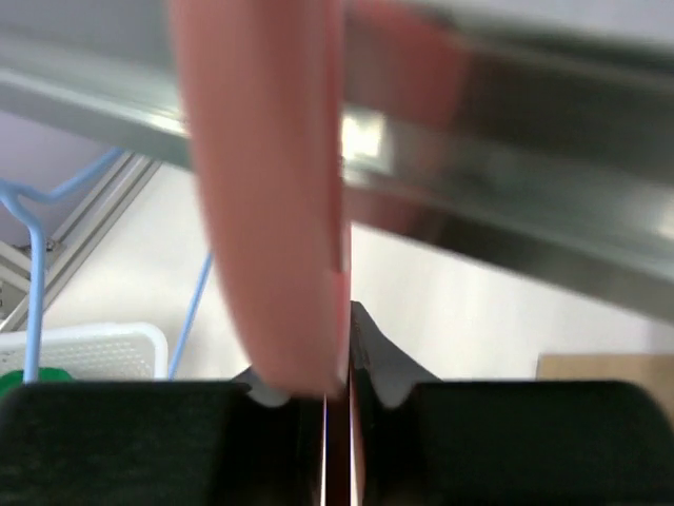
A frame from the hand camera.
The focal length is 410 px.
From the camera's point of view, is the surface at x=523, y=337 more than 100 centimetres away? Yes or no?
no
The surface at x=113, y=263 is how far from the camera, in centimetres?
around 61.2 centimetres
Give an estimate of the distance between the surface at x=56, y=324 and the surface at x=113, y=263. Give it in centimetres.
around 11.0 centimetres
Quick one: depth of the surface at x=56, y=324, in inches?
around 22.3 inches
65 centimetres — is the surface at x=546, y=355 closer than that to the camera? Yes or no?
yes
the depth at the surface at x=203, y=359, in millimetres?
around 536 millimetres
